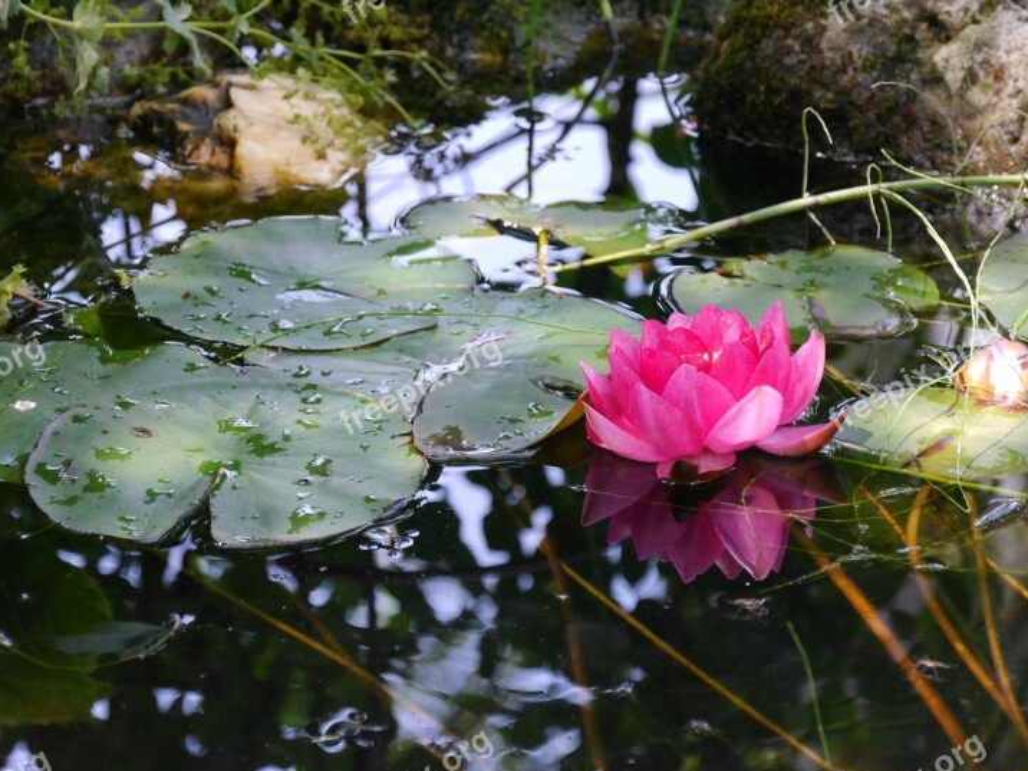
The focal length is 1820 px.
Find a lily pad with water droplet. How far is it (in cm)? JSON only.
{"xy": [221, 463], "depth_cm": 87.0}
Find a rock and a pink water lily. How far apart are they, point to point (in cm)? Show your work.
Rock: at (262, 132), depth ~ 133.8 cm
Pink water lily: at (707, 394), depth ~ 86.6 cm
Offset across the image ~ 33.1 cm
Depth offset = 133.8 - 86.6 = 47.2 cm
Distance = sqrt(offset across the image**2 + depth offset**2) = sqrt(33.1**2 + 47.2**2) = 57.6 cm
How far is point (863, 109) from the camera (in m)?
1.341
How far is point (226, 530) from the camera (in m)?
0.837
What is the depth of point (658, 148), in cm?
136.8
